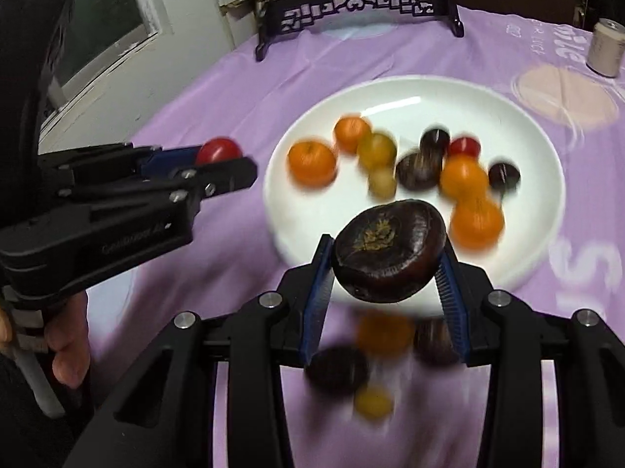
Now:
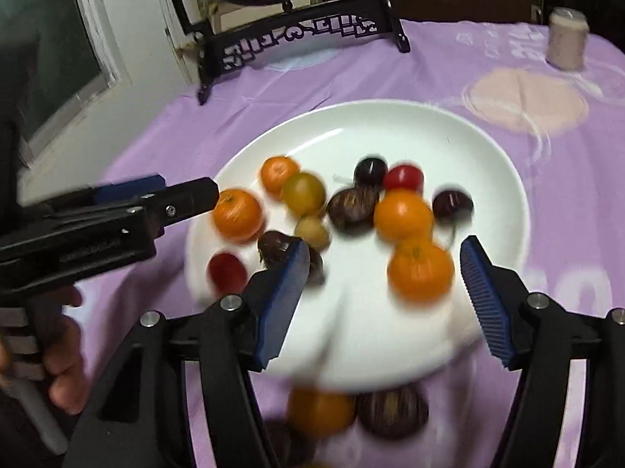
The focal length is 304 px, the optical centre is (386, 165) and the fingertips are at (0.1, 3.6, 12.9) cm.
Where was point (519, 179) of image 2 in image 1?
[559, 163]
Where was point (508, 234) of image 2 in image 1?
[546, 207]
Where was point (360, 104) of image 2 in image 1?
[426, 79]
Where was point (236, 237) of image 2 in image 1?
[313, 181]
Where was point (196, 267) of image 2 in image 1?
[272, 206]
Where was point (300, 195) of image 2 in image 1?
[376, 150]
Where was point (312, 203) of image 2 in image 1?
[386, 158]
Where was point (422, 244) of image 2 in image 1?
[482, 200]
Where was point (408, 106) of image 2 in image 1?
[468, 87]
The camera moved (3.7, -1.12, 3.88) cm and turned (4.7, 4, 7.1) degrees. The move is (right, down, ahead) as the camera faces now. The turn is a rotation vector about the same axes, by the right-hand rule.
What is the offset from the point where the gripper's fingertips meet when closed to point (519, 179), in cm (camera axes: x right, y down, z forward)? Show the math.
In image 1: (559, 163)
Lens distortion: too large to triangulate
Depth by eye ≈ 20.2 cm
Right of the camera ≈ 9.4 cm
Down from the camera ≈ 1.0 cm
From the fingertips = (right, down, depth) - fingertips = (9.4, 1.0, 20.2) - (0.1, 3.6, 12.9) = (9.3, -2.6, 7.3) cm
Between the fingers? no
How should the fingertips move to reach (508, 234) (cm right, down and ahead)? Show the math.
In image 1: (546, 207)
Lens distortion: too large to triangulate
Depth by eye ≈ 18.2 cm
Right of the camera ≈ 7.9 cm
Down from the camera ≈ 4.5 cm
From the fingertips = (right, down, depth) - fingertips = (7.9, 4.5, 18.2) - (0.1, 3.6, 12.9) = (7.8, 0.9, 5.3) cm
Between the fingers? no
